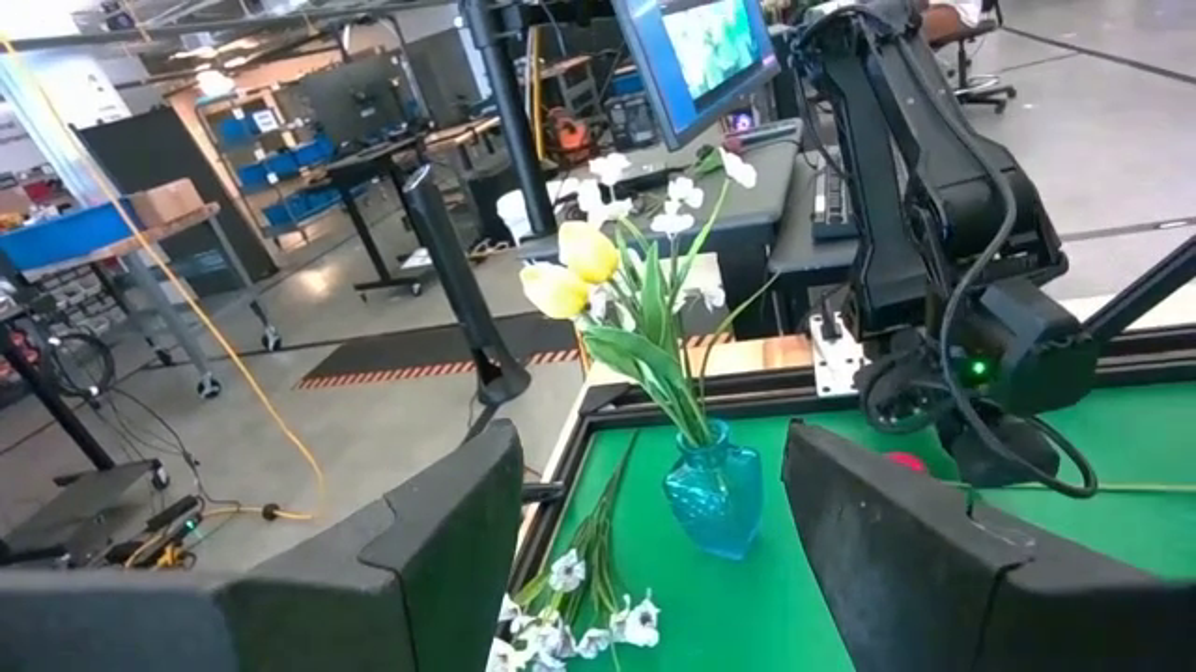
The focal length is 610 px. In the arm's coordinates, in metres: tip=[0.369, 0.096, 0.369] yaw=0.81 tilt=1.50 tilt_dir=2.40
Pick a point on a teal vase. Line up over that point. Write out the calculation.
Teal vase: at (712, 495)
Spot straight below the gripper: below the picture
Gap right in the picture ≈ 0.004 m
Gap up in the picture ≈ 0.310 m
Picture right, in the arm's axes = (cos(yaw), sin(yaw)) = (cos(0.81), sin(0.81)) = (0.689, 0.724)
Picture up, in the arm's axes = (-sin(yaw), cos(yaw)) = (-0.724, 0.689)
Move = gap right × picture right + gap up × picture up = 0.004 × (0.689, 0.724) + 0.310 × (-0.724, 0.689) = (-0.222, 0.216) m
Goal = tip + move = (0.369, 0.096) + (-0.222, 0.216) = (0.147, 0.312) m
Distance to move = √((-0.222)² + 0.216²) = 0.310 m
Lined up already (within 0.02 m)? 0.310 ≥ 0.02, so no
